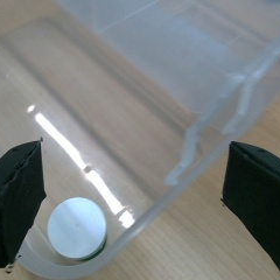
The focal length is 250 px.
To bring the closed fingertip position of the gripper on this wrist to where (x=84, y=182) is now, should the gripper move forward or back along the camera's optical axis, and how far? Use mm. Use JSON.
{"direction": "forward", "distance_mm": 127}

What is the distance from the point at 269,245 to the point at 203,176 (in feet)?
0.597

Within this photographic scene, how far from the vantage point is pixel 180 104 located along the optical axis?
29.9 centimetres

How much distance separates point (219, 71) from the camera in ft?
1.068

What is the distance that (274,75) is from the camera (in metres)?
0.328

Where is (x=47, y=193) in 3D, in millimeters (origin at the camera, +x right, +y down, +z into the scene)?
(-87, 50, 231)

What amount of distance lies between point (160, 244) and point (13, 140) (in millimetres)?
177

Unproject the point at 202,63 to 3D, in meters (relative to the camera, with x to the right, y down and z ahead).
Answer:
(0.077, -0.096, 0.330)

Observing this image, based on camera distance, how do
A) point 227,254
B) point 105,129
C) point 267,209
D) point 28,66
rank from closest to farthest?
1. point 267,209
2. point 227,254
3. point 105,129
4. point 28,66

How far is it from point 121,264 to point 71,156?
0.361 feet

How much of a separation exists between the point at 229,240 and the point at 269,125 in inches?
5.53

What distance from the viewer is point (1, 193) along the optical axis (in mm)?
62

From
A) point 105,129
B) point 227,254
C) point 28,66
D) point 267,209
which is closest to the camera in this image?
point 267,209

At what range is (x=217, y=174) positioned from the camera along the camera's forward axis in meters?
0.261

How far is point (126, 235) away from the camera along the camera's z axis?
0.221 meters

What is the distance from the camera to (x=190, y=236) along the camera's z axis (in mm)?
228

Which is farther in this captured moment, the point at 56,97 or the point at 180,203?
the point at 56,97

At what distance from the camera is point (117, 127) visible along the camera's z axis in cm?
27.4

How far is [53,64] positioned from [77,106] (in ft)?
0.245

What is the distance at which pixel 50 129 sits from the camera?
0.264 metres

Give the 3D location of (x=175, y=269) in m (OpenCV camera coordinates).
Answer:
(0.029, 0.107, 0.214)

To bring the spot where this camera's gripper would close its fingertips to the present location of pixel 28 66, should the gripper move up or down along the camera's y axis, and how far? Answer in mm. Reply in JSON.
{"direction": "up", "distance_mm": 98}

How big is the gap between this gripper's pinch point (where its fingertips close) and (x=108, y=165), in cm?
14.3

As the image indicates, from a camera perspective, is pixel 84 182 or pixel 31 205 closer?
pixel 31 205

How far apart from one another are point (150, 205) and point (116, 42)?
221 millimetres

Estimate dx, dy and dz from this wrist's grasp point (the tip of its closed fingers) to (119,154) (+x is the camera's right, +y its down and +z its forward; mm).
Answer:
(-17, 8, 146)

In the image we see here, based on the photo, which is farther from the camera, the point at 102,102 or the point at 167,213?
the point at 102,102
